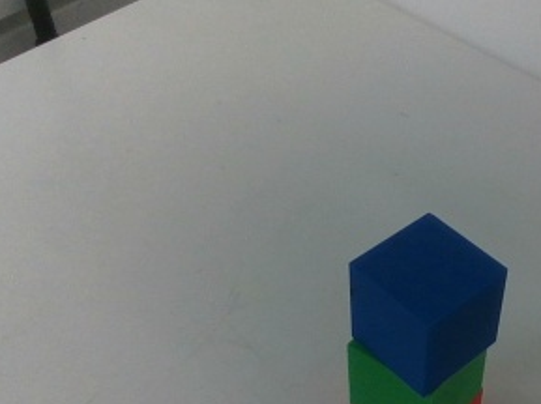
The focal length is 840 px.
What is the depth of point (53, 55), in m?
0.722
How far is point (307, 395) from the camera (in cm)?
49.7
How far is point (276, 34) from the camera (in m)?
0.759
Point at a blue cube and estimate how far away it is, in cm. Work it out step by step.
Position in the image: (429, 283)
Opposite edges: (374, 356), (473, 245)
Apparent size = sqrt((473 - 374)^2 + (356 - 245)^2) = 149 px
Actual size ≈ 6.6 cm
Depth = focal length * actual size / apparent size = 840 * 6.6 / 149 = 37.2 cm
